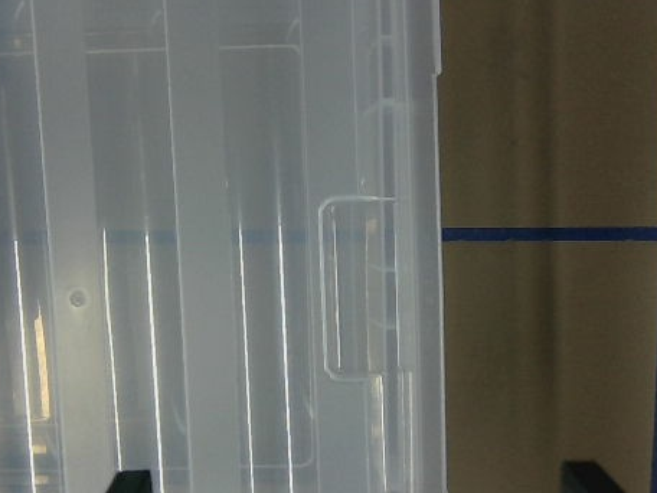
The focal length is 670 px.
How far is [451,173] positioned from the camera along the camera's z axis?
1.588 ft

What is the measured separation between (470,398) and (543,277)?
0.340ft

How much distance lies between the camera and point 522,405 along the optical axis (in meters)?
0.502

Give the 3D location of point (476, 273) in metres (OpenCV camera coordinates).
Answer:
(0.107, 0.019, 0.492)

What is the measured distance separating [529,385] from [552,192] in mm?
142

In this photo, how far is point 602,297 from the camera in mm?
496

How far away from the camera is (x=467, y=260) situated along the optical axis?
1.609 ft

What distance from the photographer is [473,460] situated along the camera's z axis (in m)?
0.505

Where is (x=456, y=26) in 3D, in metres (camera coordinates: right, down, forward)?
(0.090, -0.155, 0.475)

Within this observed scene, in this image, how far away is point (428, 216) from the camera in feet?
0.986

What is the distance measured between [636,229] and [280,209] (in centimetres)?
25.8

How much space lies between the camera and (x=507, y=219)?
489 mm

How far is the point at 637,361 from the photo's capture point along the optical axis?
50.1 cm

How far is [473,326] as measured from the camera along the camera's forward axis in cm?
49.5

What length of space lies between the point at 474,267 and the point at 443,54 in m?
0.154

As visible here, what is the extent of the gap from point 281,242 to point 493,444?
221mm

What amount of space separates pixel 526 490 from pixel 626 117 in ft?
0.927

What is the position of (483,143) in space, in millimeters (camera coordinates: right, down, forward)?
(110, -74, 483)
